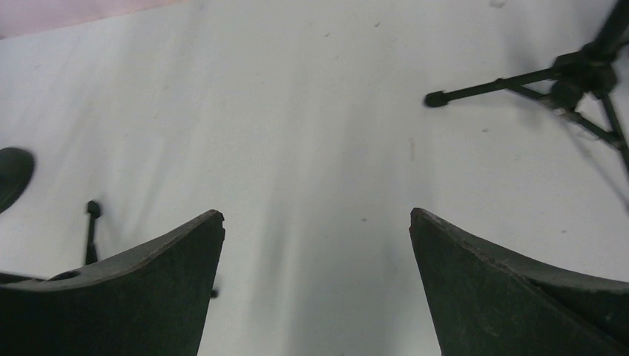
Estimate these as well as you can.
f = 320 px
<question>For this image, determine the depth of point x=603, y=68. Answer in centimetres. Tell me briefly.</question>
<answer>In camera coordinates, point x=603, y=68 has a depth of 21.5 cm.</answer>
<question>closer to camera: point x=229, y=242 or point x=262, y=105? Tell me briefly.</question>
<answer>Between point x=262, y=105 and point x=229, y=242, the nearer to the camera turns out to be point x=229, y=242.</answer>
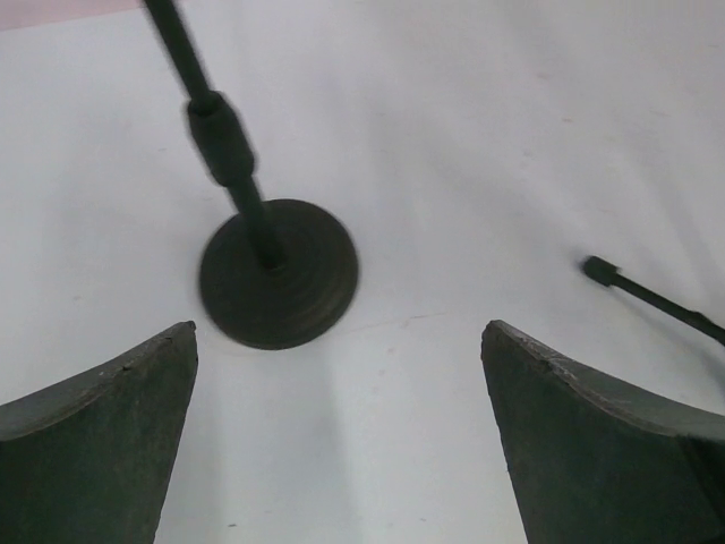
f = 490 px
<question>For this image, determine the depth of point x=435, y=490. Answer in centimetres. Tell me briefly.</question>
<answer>In camera coordinates, point x=435, y=490 has a depth of 26.4 cm.</answer>
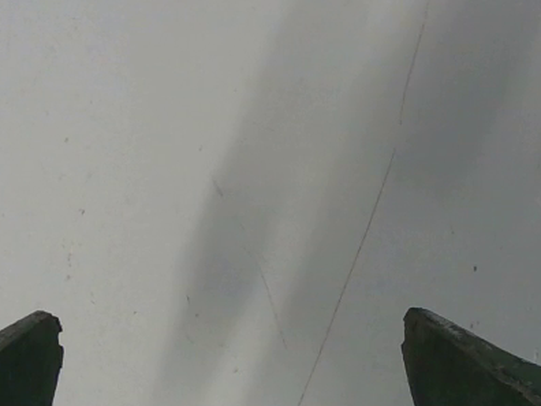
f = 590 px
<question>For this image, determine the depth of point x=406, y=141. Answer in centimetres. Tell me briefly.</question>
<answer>In camera coordinates, point x=406, y=141 has a depth of 22.0 cm.</answer>
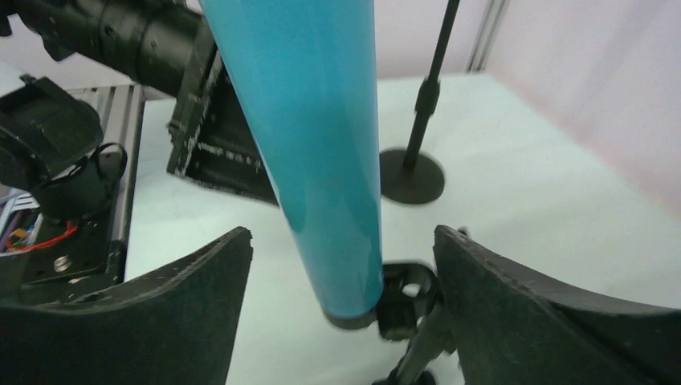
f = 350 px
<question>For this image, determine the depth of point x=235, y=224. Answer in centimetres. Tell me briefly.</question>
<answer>In camera coordinates, point x=235, y=224 has a depth of 41.4 cm.</answer>
